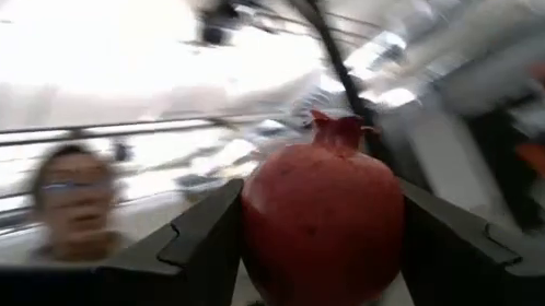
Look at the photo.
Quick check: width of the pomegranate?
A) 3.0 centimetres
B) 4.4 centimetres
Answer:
B
